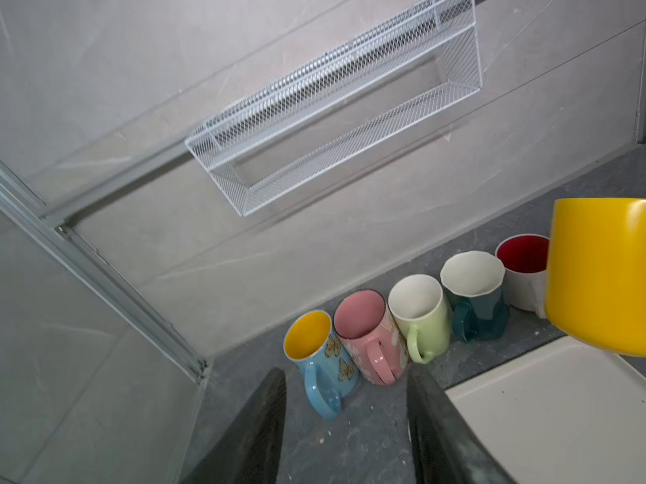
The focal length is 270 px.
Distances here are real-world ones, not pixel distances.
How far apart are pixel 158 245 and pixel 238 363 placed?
29.4 cm

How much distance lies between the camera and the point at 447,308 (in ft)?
1.265

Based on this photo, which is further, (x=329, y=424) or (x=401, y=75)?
(x=401, y=75)

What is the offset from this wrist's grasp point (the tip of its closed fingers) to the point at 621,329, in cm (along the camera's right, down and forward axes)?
(18.4, 0.6, 6.4)

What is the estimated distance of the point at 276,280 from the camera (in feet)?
2.149

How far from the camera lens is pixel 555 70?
491mm

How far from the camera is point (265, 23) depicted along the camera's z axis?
0.432m

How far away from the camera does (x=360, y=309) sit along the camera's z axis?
44.7cm

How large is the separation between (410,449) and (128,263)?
0.616 metres

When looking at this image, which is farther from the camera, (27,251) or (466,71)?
(27,251)

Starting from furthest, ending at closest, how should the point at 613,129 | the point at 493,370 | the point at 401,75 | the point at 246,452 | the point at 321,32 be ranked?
the point at 613,129 > the point at 401,75 > the point at 321,32 > the point at 493,370 > the point at 246,452

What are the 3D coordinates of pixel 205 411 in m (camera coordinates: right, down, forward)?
(-0.231, 0.315, 0.581)

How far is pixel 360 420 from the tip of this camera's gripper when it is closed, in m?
0.379

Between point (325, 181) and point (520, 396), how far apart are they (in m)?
0.450

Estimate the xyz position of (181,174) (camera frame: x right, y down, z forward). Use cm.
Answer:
(-26.5, -12.0, 53.4)

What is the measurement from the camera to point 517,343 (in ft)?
1.240

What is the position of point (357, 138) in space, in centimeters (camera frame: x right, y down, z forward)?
(6.2, -16.8, 45.6)

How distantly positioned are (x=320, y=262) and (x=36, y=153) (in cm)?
53.2

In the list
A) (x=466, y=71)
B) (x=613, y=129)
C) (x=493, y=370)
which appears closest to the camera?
(x=493, y=370)

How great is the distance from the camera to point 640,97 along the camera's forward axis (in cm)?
52.0

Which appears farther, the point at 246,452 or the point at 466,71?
the point at 466,71

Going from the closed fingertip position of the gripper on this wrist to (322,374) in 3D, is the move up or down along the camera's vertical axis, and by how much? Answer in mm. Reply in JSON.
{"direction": "down", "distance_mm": 133}

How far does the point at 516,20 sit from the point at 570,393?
57.2 centimetres

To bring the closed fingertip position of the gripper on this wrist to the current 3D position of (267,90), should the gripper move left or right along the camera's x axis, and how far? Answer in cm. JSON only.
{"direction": "left", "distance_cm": 9.8}

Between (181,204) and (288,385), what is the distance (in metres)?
0.387

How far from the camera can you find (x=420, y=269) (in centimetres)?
57.6

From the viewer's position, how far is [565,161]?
57.7cm
